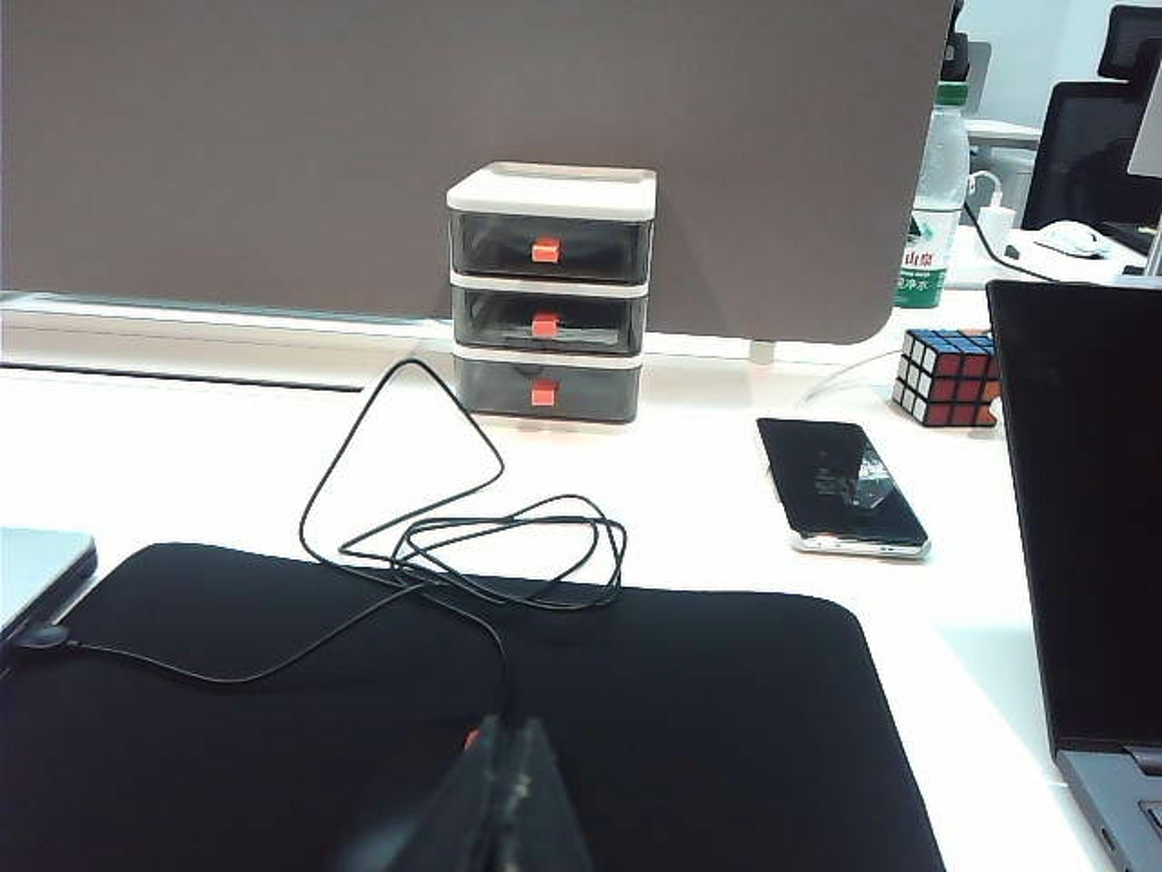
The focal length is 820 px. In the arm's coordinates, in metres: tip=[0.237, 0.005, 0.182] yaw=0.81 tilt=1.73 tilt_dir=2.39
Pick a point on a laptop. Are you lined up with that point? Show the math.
Laptop: at (1079, 346)
Spot straight below the gripper: below the picture
Error right in the picture ≈ 0.200 m
Error up in the picture ≈ 0.250 m
Picture right, in the arm's axes = (cos(yaw), sin(yaw)) = (cos(0.81), sin(0.81)) = (0.689, 0.724)
Picture up, in the arm's axes = (-sin(yaw), cos(yaw)) = (-0.724, 0.689)
Move = error right * picture right + error up * picture up = 0.200 * (0.689, 0.724) + 0.250 * (-0.724, 0.689) = (-0.043, 0.317) m
New position = tip + move = (0.237, 0.005) + (-0.043, 0.317) = (0.194, 0.322) m
Distance to move = sqrt((-0.043)^2 + 0.317^2) = 0.320 m
Lined up (within 0.02 m)? 0.320 >= 0.02, so no
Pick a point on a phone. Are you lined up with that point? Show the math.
Phone: at (841, 498)
Spot straight below the gripper: below the picture
Error right in the picture ≈ 0.156 m
Error up in the picture ≈ 0.361 m
Picture right, in the arm's axes = (cos(yaw), sin(yaw)) = (cos(0.81), sin(0.81)) = (0.689, 0.724)
Picture up, in the arm's axes = (-sin(yaw), cos(yaw)) = (-0.724, 0.689)
Move = error right * picture right + error up * picture up = 0.156 * (0.689, 0.724) + 0.361 * (-0.724, 0.689) = (-0.154, 0.362) m
New position = tip + move = (0.237, 0.005) + (-0.154, 0.362) = (0.083, 0.367) m
Distance to move = sqrt((-0.154)^2 + 0.362^2) = 0.393 m
Lined up (within 0.02 m)? 0.393 >= 0.02, so no
